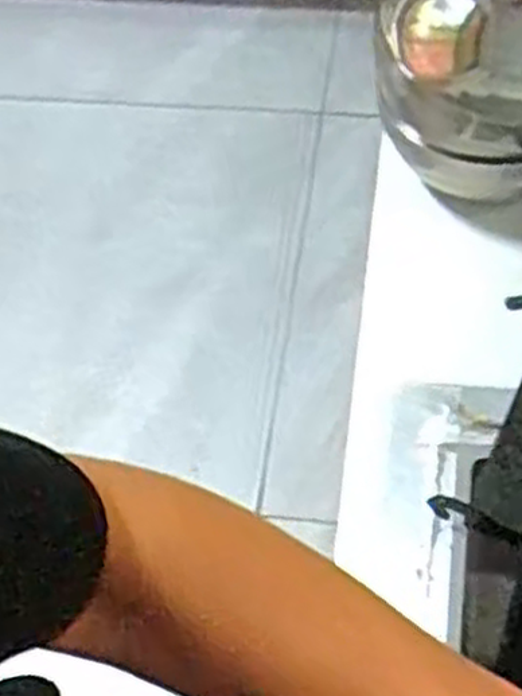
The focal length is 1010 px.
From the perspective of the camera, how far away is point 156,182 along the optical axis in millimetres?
1924

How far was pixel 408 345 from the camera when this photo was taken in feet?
2.424

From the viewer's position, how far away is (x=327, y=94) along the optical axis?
6.493 ft

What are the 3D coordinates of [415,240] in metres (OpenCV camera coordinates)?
(0.115, -0.079, 0.761)

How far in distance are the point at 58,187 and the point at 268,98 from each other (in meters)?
0.425

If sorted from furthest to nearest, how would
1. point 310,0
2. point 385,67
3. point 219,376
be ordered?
1. point 310,0
2. point 219,376
3. point 385,67

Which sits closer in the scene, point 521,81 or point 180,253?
point 521,81

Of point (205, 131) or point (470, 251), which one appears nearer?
point (470, 251)

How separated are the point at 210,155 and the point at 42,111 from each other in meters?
0.343

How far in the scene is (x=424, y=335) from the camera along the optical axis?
73.7 centimetres

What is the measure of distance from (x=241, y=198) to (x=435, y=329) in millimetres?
1199

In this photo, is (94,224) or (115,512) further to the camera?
(94,224)

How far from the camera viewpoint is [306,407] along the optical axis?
1819 mm

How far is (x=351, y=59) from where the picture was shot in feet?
6.579

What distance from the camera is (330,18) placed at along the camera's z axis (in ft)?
6.740

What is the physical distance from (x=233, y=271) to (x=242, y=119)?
0.302 meters

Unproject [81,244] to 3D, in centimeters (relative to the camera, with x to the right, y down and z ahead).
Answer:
(-33.0, -18.6, 194.3)

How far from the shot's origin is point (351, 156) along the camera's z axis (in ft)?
6.325

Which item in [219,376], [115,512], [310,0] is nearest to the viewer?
[115,512]

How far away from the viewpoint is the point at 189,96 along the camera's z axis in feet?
6.463

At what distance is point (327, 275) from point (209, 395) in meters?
0.306

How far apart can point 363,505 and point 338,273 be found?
3.853ft

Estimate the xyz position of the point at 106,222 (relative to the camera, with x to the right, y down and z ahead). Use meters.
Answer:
(-0.281, -0.224, 1.934)
